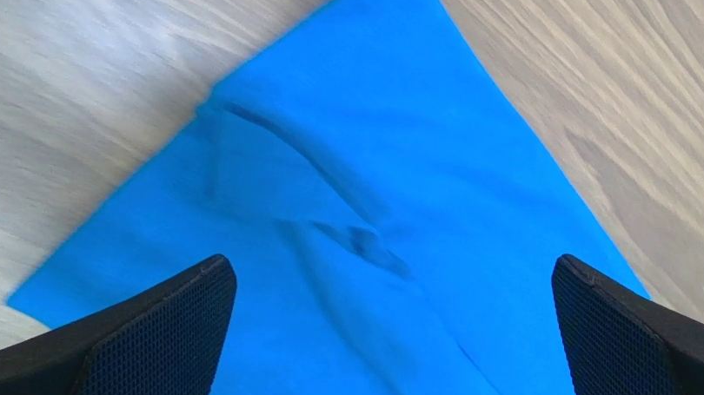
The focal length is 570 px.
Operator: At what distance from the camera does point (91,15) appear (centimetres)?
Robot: 20.8 cm from the camera.
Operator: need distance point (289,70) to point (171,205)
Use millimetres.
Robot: Around 69 mm.
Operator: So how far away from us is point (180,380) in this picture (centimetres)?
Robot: About 12.1 cm from the camera.
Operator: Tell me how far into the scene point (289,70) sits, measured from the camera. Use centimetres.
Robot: That's 22.3 cm.
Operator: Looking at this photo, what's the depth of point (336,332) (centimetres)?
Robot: Close to 25.2 cm.
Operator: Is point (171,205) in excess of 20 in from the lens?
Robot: No
